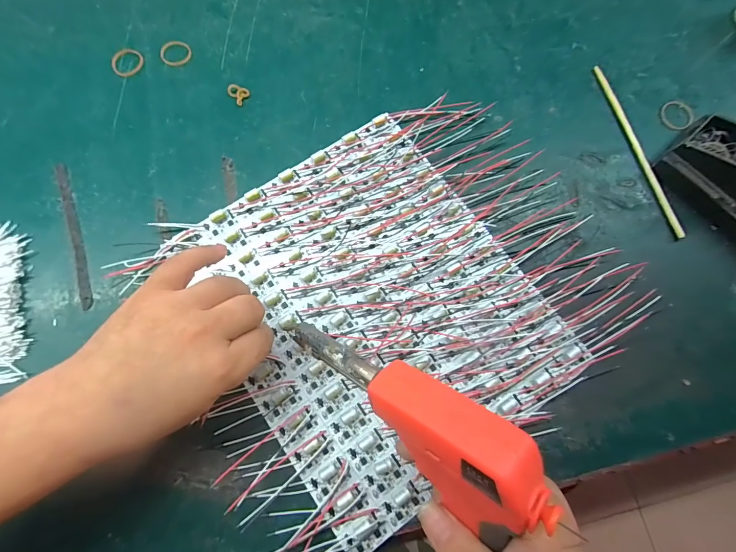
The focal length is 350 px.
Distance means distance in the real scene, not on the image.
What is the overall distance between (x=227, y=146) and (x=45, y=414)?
0.248m

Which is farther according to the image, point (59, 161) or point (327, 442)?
point (59, 161)

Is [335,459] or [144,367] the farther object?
[335,459]

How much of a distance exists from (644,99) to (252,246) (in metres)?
0.424

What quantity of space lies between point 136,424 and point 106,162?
0.257 m

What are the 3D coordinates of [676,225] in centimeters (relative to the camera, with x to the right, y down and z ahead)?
(28.2, -4.7, 32.1)

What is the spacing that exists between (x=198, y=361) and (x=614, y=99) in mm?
444

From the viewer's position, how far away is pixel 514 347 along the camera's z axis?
0.947ft

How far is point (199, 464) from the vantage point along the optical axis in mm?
262

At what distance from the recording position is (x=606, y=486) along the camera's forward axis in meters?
1.004

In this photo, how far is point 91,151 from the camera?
32.7cm

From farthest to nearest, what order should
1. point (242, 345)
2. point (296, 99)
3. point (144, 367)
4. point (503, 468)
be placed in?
point (296, 99) → point (242, 345) → point (144, 367) → point (503, 468)

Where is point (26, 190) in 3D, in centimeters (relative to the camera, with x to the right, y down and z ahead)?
(-30.3, -7.6, 31.2)

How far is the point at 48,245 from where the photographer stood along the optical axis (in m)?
0.302

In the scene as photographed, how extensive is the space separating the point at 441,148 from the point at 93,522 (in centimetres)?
40.8

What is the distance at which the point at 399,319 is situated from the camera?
0.294m

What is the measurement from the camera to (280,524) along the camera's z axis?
25.5cm

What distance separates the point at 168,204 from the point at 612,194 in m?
0.412

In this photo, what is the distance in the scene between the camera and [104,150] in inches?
12.89

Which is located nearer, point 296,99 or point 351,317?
point 351,317

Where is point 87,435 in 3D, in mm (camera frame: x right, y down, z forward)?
(-145, 83, 182)

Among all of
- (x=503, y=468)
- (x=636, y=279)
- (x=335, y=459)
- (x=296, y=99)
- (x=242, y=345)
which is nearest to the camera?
(x=503, y=468)

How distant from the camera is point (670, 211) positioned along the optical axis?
0.325 m
